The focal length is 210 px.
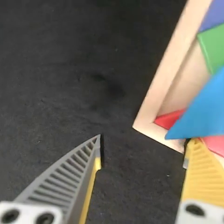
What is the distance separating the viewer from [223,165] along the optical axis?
12.6 cm

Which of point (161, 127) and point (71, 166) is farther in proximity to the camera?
point (161, 127)

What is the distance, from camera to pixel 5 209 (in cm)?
7.3

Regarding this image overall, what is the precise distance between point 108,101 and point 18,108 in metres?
0.071

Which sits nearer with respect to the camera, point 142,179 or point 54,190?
point 54,190

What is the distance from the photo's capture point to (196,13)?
110 mm

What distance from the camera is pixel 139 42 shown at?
0.123m

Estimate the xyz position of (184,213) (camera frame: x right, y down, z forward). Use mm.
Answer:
(24, 34, 71)

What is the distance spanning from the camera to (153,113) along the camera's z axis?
0.132m

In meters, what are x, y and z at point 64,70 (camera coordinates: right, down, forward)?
(-0.032, -0.028, 0.141)

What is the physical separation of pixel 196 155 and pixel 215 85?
3.7 centimetres

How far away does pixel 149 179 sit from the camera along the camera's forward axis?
0.144 m

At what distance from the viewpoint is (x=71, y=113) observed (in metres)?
0.147

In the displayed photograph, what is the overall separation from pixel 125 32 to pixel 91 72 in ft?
0.105

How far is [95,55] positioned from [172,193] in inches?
4.07

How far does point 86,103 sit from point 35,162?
0.218ft

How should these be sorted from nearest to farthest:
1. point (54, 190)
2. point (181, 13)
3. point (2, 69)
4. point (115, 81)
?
point (54, 190), point (181, 13), point (115, 81), point (2, 69)

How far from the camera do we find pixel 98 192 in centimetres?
15.8

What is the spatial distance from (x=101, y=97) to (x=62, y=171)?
0.058m

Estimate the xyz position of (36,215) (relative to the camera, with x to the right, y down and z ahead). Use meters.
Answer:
(-0.025, 0.034, 0.070)

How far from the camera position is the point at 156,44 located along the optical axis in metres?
0.121

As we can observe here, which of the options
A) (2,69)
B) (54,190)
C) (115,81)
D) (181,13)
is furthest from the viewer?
(2,69)
